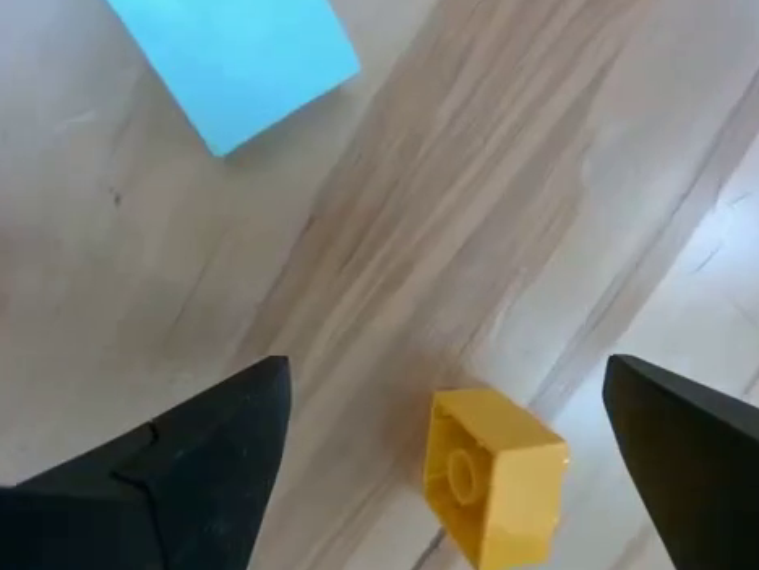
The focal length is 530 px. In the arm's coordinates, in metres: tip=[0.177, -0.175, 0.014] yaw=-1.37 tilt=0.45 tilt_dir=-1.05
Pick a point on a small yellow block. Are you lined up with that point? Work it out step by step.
Small yellow block: at (495, 478)
Spot straight below the gripper: (395, 338)
Gap right in the image ≈ 0.008 m
Gap up in the image ≈ -0.024 m
Image right, in the arm's axes = (cos(yaw), sin(yaw)) = (cos(-1.37), sin(-1.37)) = (0.199, -0.980)
Image up, in the arm's axes = (-sin(yaw), cos(yaw)) = (0.980, 0.199)
Move = gap right × image right + gap up × image up = 0.008 × (0.199, -0.980) + (-0.024) × (0.980, 0.199) = (-0.022, -0.013) m
Target = tip + move = (0.177, -0.175) + (-0.022, -0.013) = (0.155, -0.188) m
Length of the move = √((-0.022)² + (-0.013)²) = 0.026 m
Lined up (within 0.02 m)? 0.026 ≥ 0.02, so no
